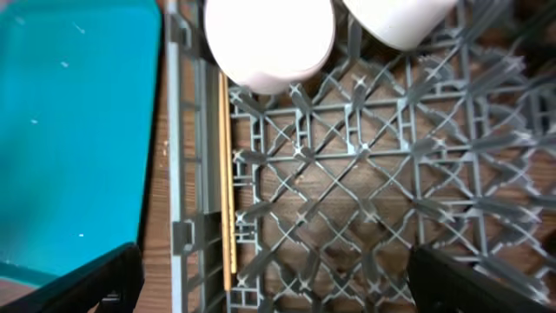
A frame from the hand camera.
What is the distance between the camera and pixel <321, 128> (m)?
Answer: 0.311 m.
how much further back is pixel <57, 192> compared to the wooden chopstick near <228, 174>
In m, please.
Answer: 0.087 m.
So how far away from us is pixel <462, 101> in this picture (m)?
Answer: 0.276 m.
